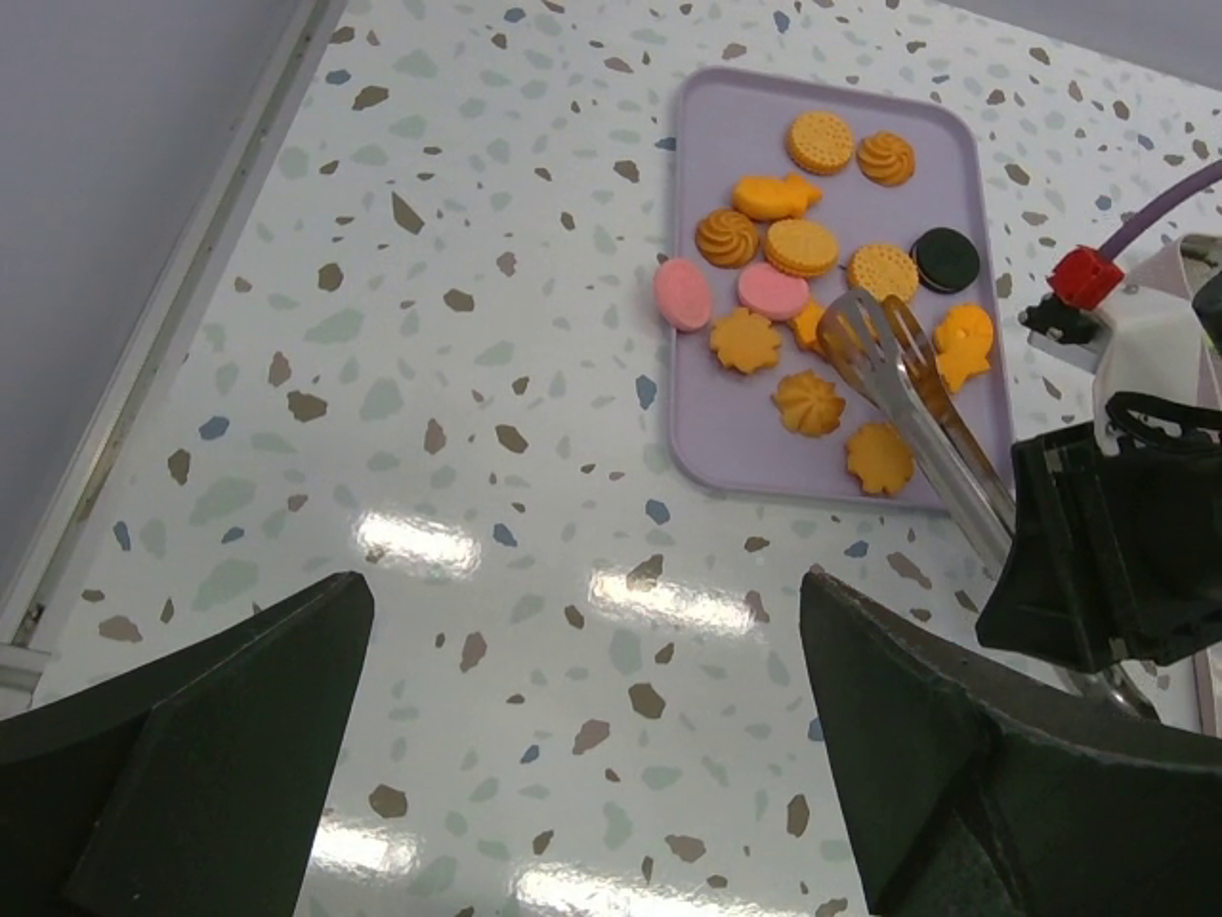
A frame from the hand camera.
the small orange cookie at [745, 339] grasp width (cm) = 4.2
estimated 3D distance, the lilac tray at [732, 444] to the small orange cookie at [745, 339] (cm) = 6.4
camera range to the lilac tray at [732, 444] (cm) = 44.0
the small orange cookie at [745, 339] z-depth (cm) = 44.7
